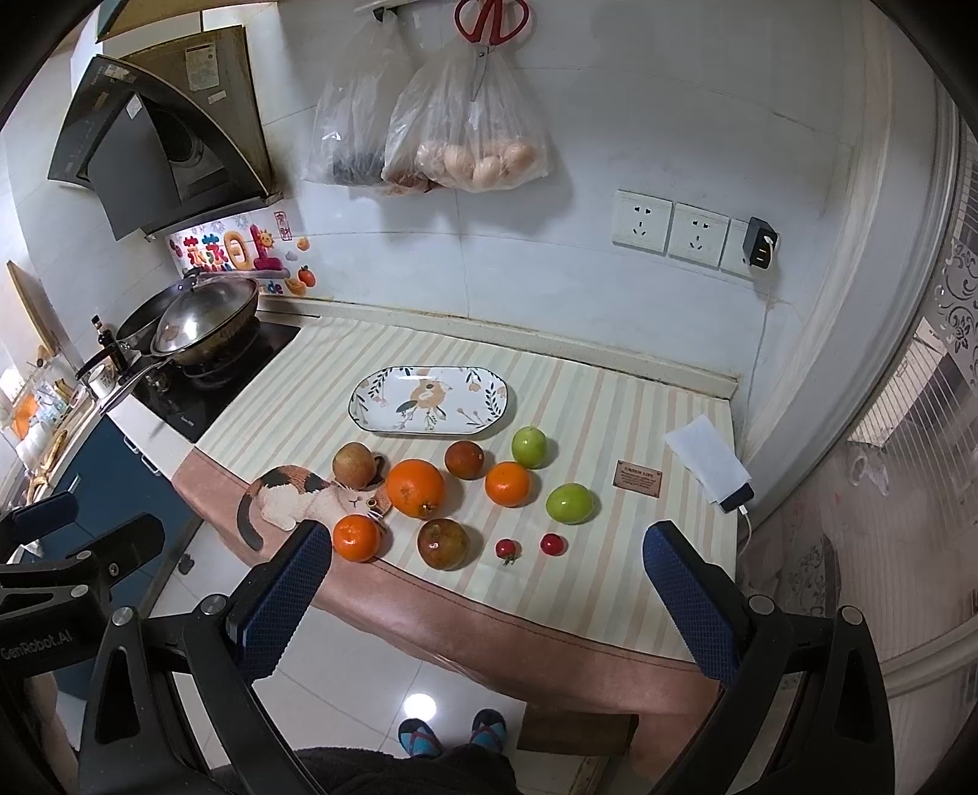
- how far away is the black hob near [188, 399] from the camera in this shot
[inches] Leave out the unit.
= 28.7
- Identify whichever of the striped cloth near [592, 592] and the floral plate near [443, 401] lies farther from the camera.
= floral plate
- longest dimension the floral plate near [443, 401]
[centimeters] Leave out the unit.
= 28.1
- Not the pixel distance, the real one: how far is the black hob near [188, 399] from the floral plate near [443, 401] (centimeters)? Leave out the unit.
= 67.3
